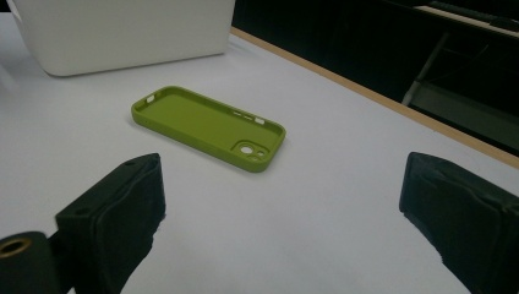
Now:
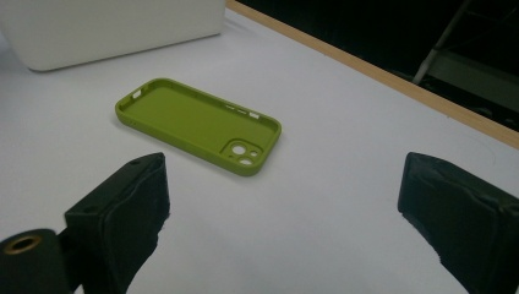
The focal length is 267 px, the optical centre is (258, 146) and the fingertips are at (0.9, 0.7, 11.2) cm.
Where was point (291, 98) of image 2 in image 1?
[293, 109]
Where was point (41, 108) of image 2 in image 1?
[59, 107]
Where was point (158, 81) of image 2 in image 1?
[170, 88]
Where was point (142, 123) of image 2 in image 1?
[157, 122]
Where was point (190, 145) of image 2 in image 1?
[202, 142]
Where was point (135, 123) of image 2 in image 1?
[150, 122]
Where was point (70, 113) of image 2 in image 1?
[87, 112]
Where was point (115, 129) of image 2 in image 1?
[130, 128]
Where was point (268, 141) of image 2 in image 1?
[274, 143]
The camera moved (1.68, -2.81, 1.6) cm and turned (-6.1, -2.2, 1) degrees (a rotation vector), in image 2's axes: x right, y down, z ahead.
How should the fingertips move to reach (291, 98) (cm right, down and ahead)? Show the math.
Same point in image 1: (293, 109)
Lens distortion: small
Without the rotation = (293, 109) rotated by (6.1, 2.2, -1) degrees = (303, 78)
Disparity in y = 78 - 98 = -20 px
Pixels from centre = 78 - 146 = -68 px
Depth = (focal length × move down - pixels from centre × move ahead) / disparity = (267 × (-2.81) - (-68) × 1.6) / (-20) = (-750.27 - (-108.8)) / (-20) = -641.47 / (-20) = 32.1 cm
Right of the camera = (x - centre x) × depth / focal length = (291 - 258) × 32.1 / 267 = 4.0 cm
Down from the camera = (y - centre y) × depth / focal length = (98 - 146) × 32.1 / 267 = -5.8 cm
Offset = (right, down, depth) - fingertips = (4.0, -5.8, 32.1) - (0.9, 0.7, 11.2) = (3.1, -6.5, 20.9) cm
Between the fingers? no
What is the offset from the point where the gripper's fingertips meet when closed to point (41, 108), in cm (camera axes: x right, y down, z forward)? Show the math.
Same point in image 1: (59, 107)
Lens distortion: small
Without the rotation = (59, 107) rotated by (6.1, 2.2, -1) degrees = (70, 82)
Disparity in x = 70 - 41 = 29 px
Pixels from centre = 70 - 258 = -188 px
Depth = (focal length × move right - pixels from centre × move ahead) / disparity = (267 × 1.68 - (-188) × 1.6) / 29 = (448.56 - (-300.8)) / 29 = 749.36 / 29 = 25.8 cm
Right of the camera ≈ -21.3 cm
Down from the camera ≈ -3.8 cm
Offset = (right, down, depth) - fingertips = (-21.3, -3.8, 25.8) - (0.9, 0.7, 11.2) = (-22.2, -4.5, 14.6) cm
Between the fingers? no
